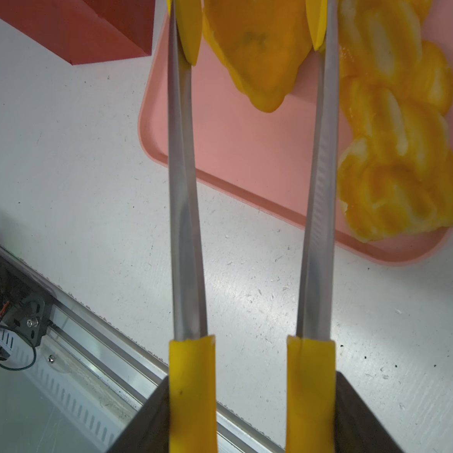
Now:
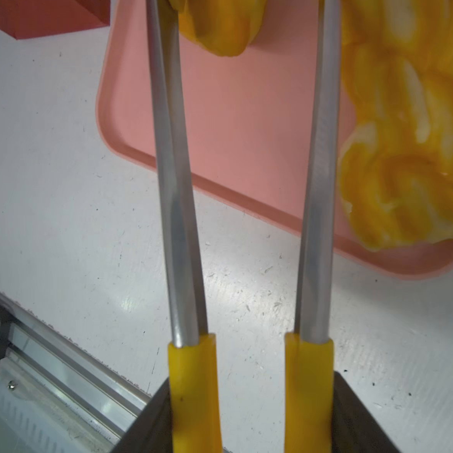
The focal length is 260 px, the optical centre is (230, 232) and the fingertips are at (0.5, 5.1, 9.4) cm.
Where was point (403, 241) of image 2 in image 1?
[388, 234]
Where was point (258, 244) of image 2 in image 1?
[270, 237]
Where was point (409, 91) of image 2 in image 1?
[391, 114]
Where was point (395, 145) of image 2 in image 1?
[381, 156]
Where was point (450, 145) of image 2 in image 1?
[423, 157]
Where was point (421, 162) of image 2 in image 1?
[402, 170]
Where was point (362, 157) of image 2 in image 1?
[355, 166]
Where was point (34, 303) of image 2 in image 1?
[74, 287]
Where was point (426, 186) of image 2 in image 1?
[405, 190]
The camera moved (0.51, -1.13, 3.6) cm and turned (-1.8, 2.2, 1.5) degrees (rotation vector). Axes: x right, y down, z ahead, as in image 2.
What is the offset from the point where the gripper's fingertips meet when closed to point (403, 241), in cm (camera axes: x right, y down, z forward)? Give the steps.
Same point in image 1: (388, 234)
Lens distortion: small
Corrected for the turn = (388, 234) rotated by (1.8, -2.2, -1.5) degrees = (375, 222)
Disparity in x = 375 - 403 = -28 px
Pixels from centre = 375 - 230 = 145 px
Depth = (focal length * move right - pixels from centre * move ahead) / disparity = (260 * 0.51 - 145 * 3.6) / (-28) = (132.6 - 522) / (-28) = -389.4 / (-28) = 13.9 cm
Right of the camera = (x - centre x) * depth / focal length = (403 - 230) * 13.9 / 260 = 9.2 cm
Down from the camera = (y - centre y) * depth / focal length = (241 - 232) * 13.9 / 260 = 0.5 cm
Offset = (right, down, depth) - fingertips = (9.2, 0.5, 13.9) - (0.5, 5.1, 9.4) = (8.7, -4.6, 4.5) cm
Between the fingers? no
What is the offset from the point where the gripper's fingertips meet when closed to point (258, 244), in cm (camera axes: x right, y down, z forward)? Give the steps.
Same point in image 1: (270, 237)
Lens distortion: small
Corrected for the turn = (270, 237) rotated by (1.8, -2.2, -1.5) degrees = (260, 228)
Disparity in y = 228 - 244 = -16 px
Pixels from centre = 228 - 232 = -4 px
Depth = (focal length * move down - pixels from centre * move ahead) / disparity = (260 * (-1.13) - (-4) * 3.6) / (-16) = (-293.8 - (-14.4)) / (-16) = -279.4 / (-16) = 17.5 cm
Right of the camera = (x - centre x) * depth / focal length = (258 - 230) * 17.5 / 260 = 1.9 cm
Down from the camera = (y - centre y) * depth / focal length = (244 - 232) * 17.5 / 260 = 0.8 cm
Offset = (right, down, depth) - fingertips = (1.9, 0.8, 17.5) - (0.5, 5.1, 9.4) = (1.4, -4.3, 8.1) cm
Between the fingers? no
